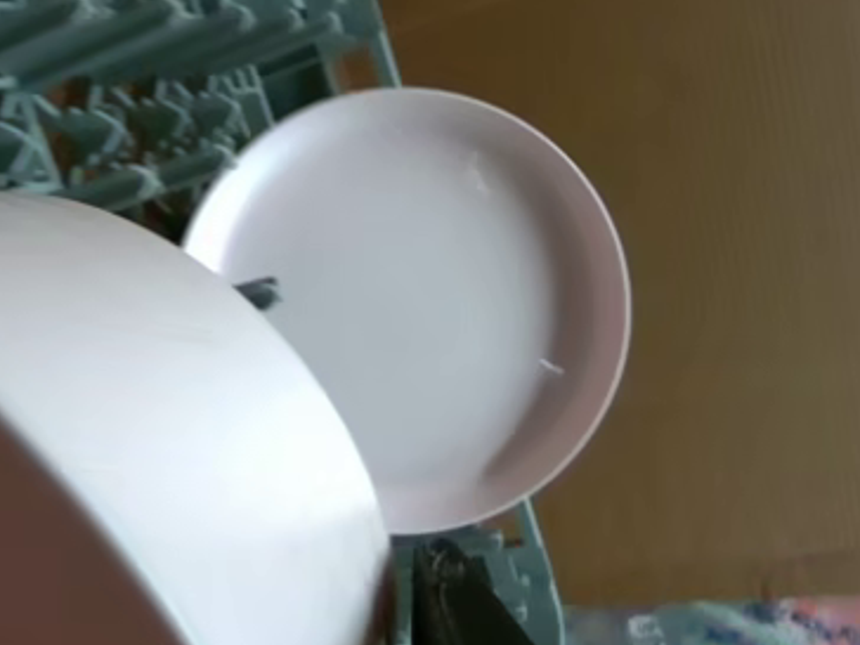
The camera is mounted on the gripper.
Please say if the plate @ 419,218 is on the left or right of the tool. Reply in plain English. The plate @ 419,218 is positioned to the gripper's right.
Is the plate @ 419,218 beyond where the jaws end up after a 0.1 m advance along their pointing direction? yep
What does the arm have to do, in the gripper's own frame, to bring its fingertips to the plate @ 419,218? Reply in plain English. It's 0.023 m right, 0.044 m down and 0.241 m forward.
